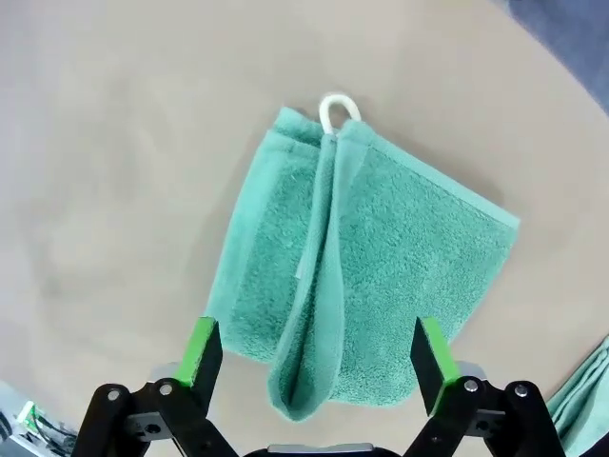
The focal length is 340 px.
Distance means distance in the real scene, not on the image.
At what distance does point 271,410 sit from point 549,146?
1.089 ft

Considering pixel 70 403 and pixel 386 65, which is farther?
pixel 70 403

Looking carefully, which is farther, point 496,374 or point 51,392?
point 51,392

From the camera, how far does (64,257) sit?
247 millimetres

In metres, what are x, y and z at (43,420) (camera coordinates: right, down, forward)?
(-0.542, 0.382, 0.489)

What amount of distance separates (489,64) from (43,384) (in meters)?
0.554

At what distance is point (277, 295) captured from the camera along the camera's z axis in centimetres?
23.7

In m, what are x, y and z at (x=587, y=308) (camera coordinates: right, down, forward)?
(0.287, 0.075, 0.262)

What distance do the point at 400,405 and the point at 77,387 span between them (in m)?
0.351

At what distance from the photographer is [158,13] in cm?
18.1

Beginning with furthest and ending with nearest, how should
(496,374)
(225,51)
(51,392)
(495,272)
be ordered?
1. (51,392)
2. (496,374)
3. (495,272)
4. (225,51)

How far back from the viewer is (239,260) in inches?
9.11

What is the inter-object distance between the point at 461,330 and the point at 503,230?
0.319 ft

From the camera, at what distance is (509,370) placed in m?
0.285

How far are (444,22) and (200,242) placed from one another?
227mm

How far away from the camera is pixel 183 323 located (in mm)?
265

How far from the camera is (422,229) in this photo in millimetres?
219

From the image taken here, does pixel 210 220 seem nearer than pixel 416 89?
No

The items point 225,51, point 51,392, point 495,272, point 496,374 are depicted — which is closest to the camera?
point 225,51

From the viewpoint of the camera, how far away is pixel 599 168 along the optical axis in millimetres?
213

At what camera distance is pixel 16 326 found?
11.02 inches

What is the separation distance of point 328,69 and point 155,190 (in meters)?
0.143

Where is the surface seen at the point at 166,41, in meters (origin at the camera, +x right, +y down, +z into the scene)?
(-0.091, -0.127, 0.189)
